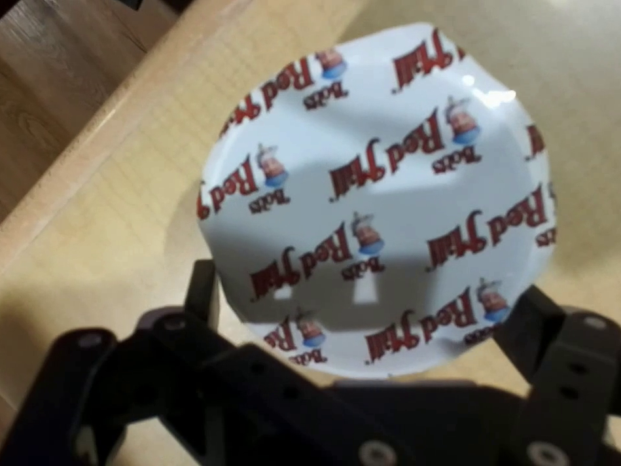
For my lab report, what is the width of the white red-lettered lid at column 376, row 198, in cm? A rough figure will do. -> 9
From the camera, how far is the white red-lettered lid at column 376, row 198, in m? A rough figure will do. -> 0.13
